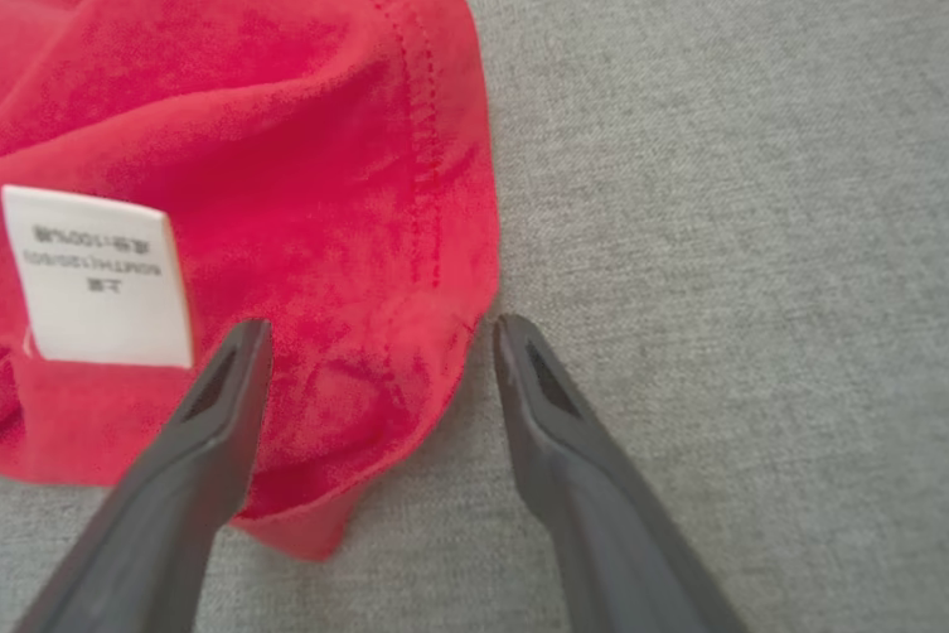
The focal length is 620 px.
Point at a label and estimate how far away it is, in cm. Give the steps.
Pixel: (100, 279)
Endpoints: (18, 272), (182, 281)
Size in the image = sqrt((182 - 18)**2 + (281 - 272)**2) = 164 px
Actual size ~ 2.7 cm
Depth = focal length * actual size / size in the image = 620 * 2.7 / 164 = 10.2 cm
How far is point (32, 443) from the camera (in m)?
0.118
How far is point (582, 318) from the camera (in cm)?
11.2
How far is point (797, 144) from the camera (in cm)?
12.0
